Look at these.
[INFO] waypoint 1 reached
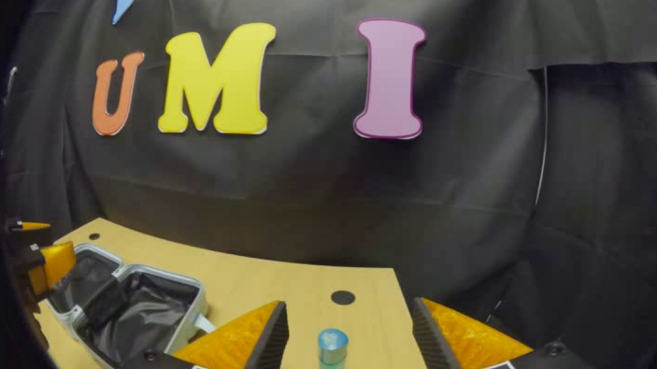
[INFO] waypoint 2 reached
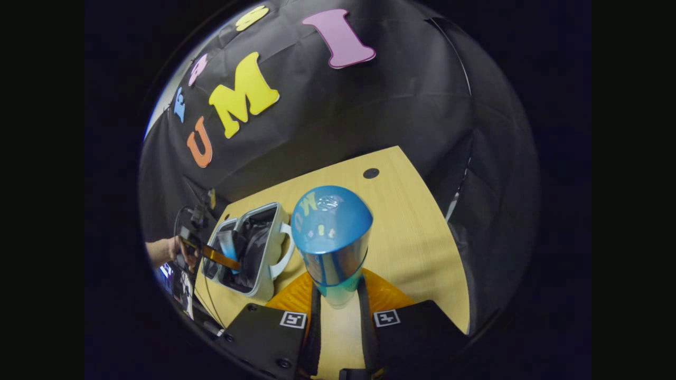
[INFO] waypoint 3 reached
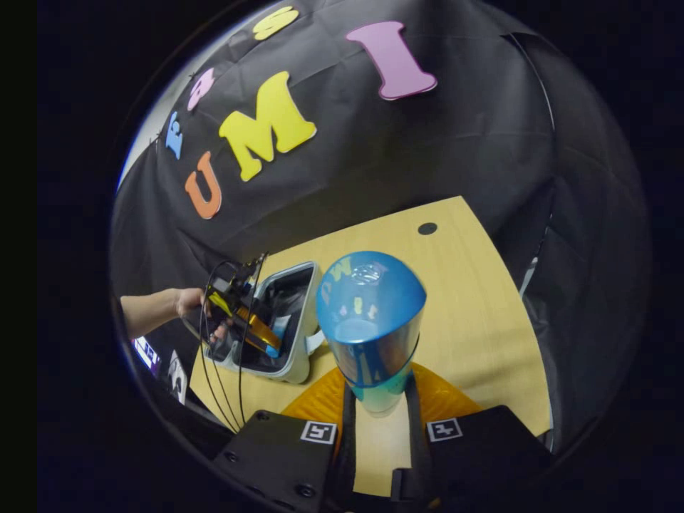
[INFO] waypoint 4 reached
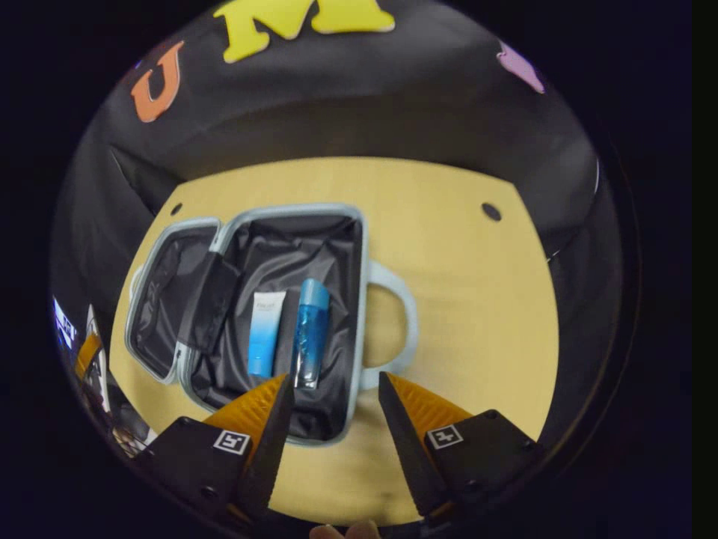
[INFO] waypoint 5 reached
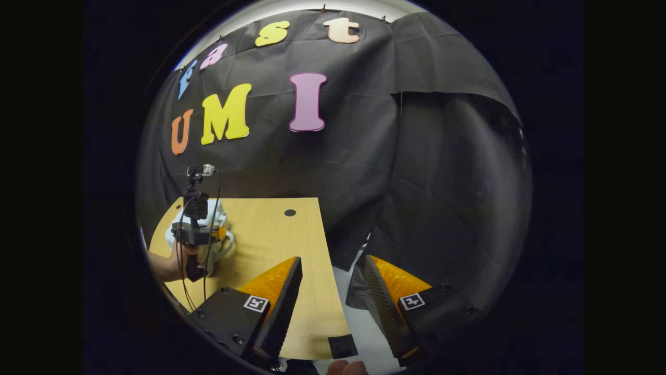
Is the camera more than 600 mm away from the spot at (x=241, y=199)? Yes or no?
Yes

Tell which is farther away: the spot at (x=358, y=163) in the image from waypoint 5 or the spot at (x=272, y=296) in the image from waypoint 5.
The spot at (x=358, y=163) in the image from waypoint 5

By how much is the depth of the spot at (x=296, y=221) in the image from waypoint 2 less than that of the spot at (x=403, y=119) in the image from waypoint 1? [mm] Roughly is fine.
643 mm

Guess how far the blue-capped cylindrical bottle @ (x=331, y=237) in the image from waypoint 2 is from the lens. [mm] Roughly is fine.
~66 mm

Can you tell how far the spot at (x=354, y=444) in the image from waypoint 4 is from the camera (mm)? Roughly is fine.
~227 mm

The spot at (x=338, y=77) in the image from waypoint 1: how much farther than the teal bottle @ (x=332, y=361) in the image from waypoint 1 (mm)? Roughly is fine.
~376 mm

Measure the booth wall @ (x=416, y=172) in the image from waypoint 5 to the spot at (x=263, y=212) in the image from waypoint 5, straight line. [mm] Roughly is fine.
~759 mm

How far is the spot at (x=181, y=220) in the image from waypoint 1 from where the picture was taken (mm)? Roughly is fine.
~832 mm

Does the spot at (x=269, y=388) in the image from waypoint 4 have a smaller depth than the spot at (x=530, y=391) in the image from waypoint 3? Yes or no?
Yes

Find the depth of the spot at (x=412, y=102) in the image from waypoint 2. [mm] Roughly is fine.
~524 mm

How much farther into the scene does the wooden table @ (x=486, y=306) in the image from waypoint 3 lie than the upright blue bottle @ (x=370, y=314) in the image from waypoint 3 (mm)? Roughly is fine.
~307 mm

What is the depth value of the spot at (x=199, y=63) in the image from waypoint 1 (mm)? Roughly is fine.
~723 mm

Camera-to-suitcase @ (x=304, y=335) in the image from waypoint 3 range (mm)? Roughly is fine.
~453 mm

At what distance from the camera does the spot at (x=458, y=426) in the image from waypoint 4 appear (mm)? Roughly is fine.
~73 mm

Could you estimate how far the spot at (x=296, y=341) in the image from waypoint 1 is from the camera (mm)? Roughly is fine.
~511 mm

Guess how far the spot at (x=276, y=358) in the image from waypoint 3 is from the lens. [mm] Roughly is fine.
~464 mm

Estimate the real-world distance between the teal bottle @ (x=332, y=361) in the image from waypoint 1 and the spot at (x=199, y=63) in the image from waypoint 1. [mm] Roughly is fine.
~819 mm

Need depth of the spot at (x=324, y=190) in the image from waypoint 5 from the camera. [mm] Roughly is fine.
~929 mm

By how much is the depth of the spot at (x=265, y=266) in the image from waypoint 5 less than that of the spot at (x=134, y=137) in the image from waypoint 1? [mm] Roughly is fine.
283 mm

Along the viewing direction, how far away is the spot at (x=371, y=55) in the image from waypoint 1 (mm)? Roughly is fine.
~688 mm

